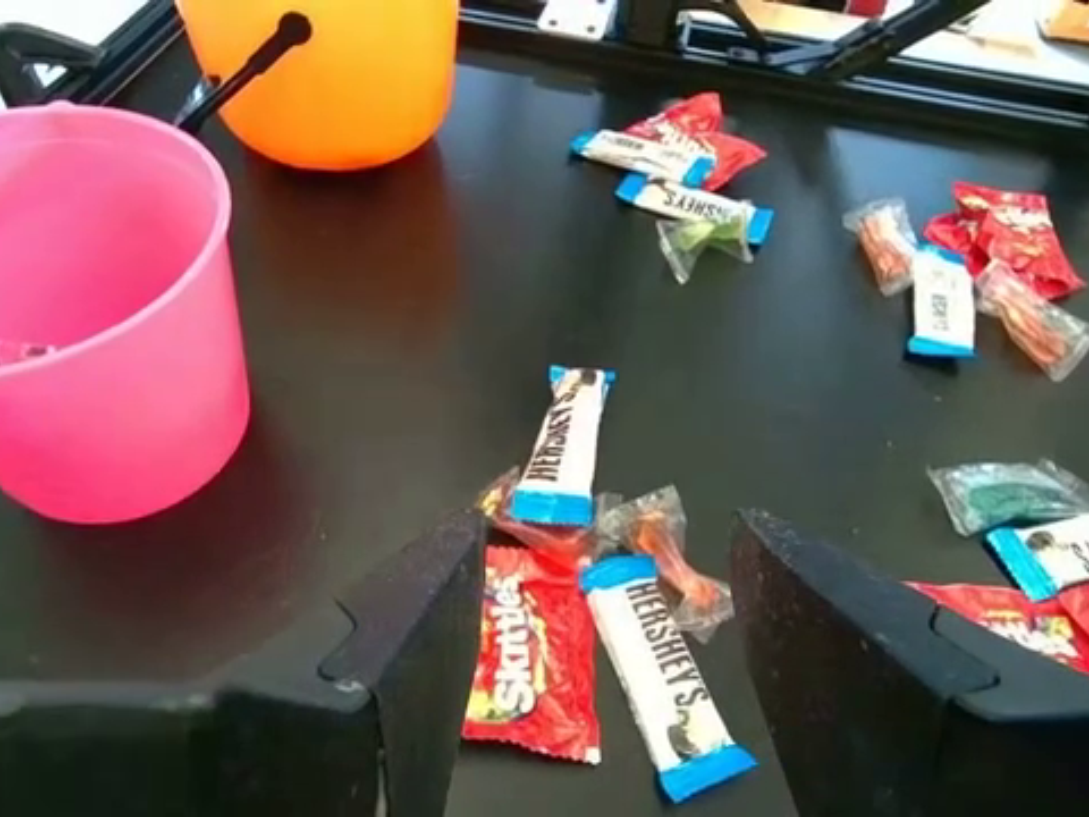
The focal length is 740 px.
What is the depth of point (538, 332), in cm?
39.7
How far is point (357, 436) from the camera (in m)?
0.347
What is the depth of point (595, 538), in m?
0.314
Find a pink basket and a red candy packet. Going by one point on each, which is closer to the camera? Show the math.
Pink basket: pixel (14, 309), depth ≈ 33.1 cm
Red candy packet: pixel (534, 691), depth ≈ 27.1 cm
Depths: 27.1 < 33.1
Answer: red candy packet
